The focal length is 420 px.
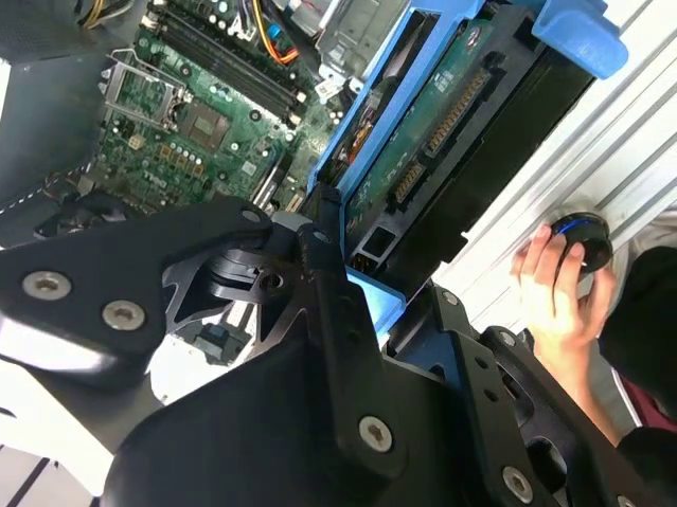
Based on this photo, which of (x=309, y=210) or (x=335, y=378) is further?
(x=309, y=210)

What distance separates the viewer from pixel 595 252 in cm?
41.8

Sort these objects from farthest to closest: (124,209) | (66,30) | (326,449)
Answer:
(124,209) → (66,30) → (326,449)

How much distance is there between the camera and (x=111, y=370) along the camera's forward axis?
0.06m

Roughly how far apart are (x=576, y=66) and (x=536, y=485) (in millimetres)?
91

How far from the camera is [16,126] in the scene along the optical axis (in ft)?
0.99

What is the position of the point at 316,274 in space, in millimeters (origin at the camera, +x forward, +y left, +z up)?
(95, 5, -5)

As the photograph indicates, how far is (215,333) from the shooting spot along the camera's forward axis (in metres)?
0.38

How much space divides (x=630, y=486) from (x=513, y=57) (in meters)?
0.10

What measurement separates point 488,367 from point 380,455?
0.04 metres

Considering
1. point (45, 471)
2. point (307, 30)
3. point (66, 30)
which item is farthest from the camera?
point (45, 471)

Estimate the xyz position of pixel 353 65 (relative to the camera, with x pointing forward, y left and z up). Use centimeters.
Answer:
(36.3, -1.3, 16.4)

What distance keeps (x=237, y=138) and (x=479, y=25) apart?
345 millimetres

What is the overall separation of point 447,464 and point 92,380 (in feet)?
0.20

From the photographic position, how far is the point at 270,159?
42.9 centimetres

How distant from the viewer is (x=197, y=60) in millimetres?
383

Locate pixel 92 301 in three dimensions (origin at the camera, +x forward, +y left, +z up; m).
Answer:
(0.066, 0.039, -0.008)

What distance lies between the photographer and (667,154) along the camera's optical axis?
0.41 m

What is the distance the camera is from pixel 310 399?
7.1 cm

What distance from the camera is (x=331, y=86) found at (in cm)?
32.4

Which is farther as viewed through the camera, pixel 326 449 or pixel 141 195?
pixel 141 195

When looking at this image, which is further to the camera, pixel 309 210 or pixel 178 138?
pixel 178 138
